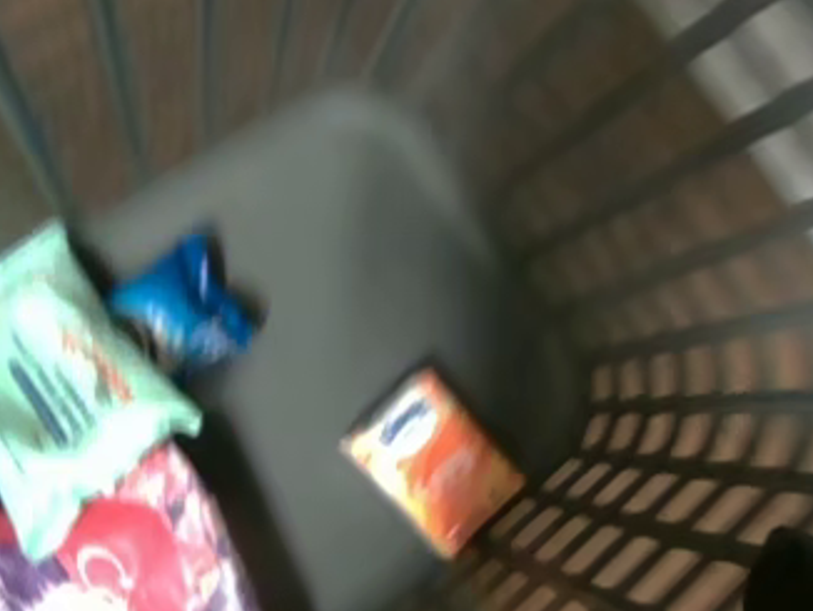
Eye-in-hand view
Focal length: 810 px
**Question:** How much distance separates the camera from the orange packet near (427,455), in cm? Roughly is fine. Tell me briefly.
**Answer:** 38 cm from the camera.

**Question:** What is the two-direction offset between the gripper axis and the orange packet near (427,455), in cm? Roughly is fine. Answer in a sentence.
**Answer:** You'd move 3 cm to the right and 16 cm down.

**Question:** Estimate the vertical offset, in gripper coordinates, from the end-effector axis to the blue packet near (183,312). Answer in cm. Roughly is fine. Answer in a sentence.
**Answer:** In the gripper frame, the vertical correction needed to align with the blue packet near (183,312) is 10 cm down.

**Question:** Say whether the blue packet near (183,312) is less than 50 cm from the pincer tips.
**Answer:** Yes.

